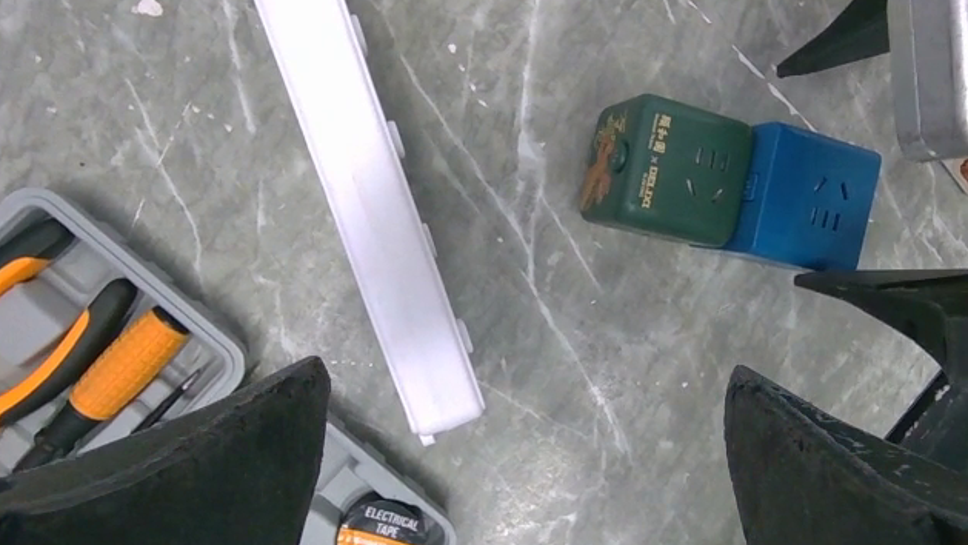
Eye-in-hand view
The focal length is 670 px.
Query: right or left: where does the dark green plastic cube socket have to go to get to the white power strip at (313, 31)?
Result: left
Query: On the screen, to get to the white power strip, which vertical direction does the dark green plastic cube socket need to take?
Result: up
